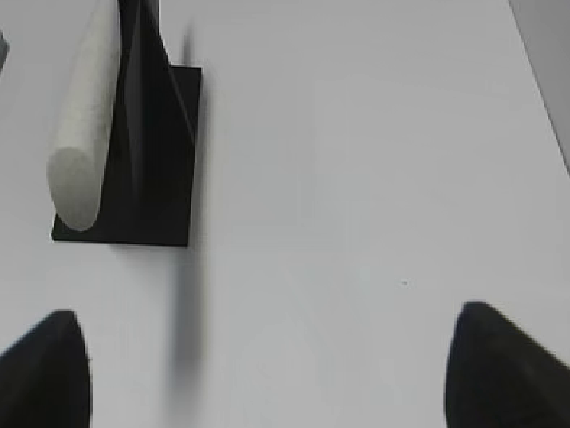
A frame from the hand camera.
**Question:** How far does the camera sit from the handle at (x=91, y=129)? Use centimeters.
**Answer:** 26.6 cm

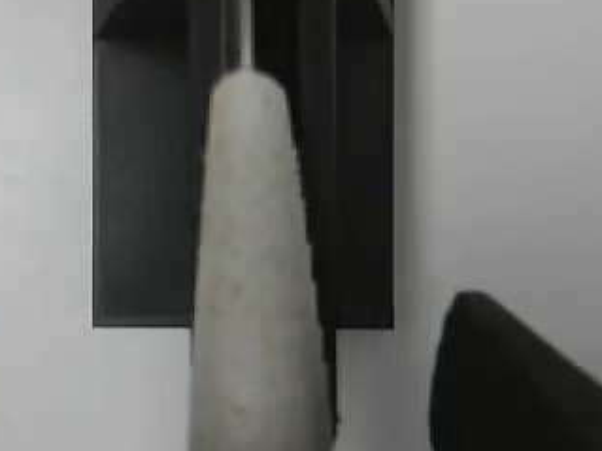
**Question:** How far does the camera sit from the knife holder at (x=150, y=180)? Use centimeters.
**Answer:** 23.3 cm

